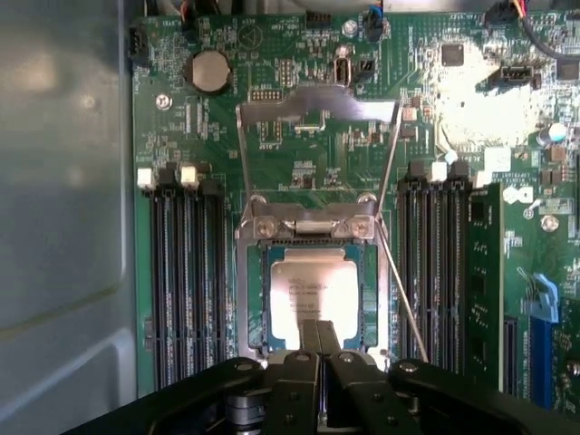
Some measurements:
Along the viewing direction, how far away is the cpu at 314,290?
~0.174 metres
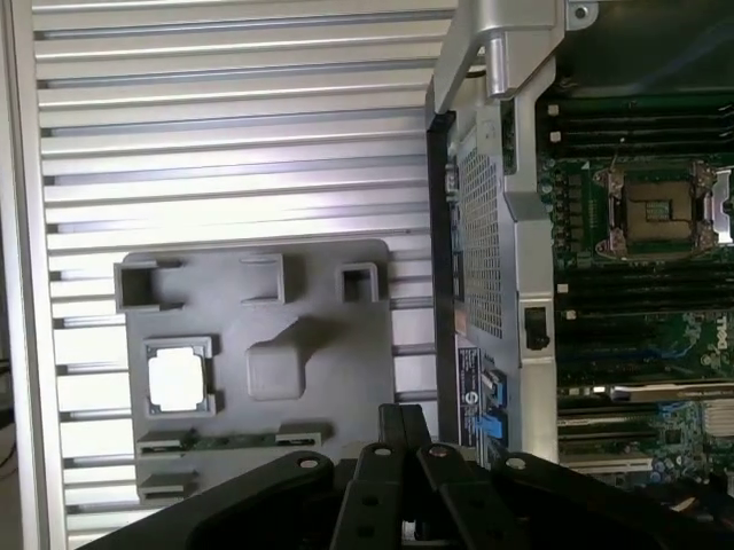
Along the viewing direction, how far away is the cpu at 178,380?
~0.353 metres
